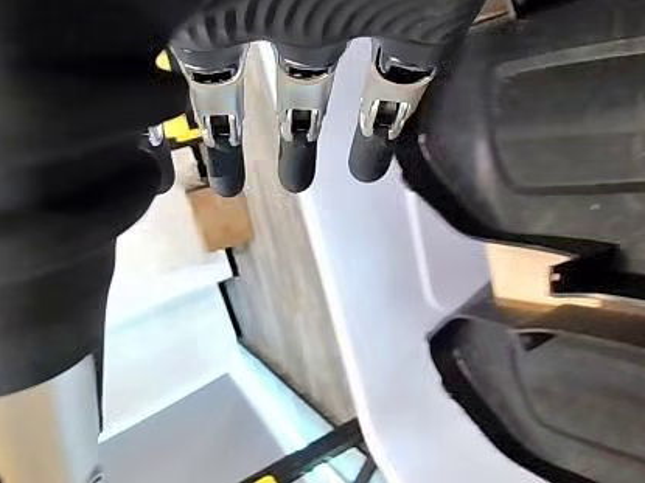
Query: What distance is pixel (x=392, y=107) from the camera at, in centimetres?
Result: The depth is 14.2 cm.
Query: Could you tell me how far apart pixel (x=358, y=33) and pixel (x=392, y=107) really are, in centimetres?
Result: My estimate is 5.9 cm.
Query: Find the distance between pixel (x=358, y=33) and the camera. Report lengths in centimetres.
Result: It's roughly 8.5 cm from the lens.
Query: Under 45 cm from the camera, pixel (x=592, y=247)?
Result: Yes
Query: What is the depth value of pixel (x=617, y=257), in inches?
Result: About 10.1 in.
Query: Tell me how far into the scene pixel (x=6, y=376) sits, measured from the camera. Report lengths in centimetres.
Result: 5.8 cm, roughly.
